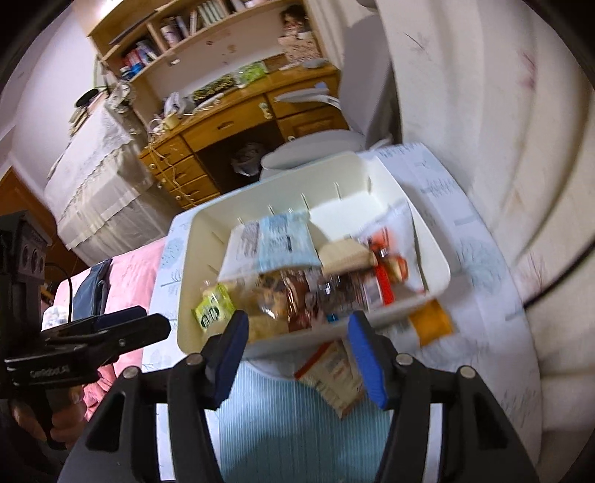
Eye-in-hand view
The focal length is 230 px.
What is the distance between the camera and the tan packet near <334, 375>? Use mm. 237
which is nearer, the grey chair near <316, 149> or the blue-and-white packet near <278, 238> blue-and-white packet
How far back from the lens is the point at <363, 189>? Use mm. 378
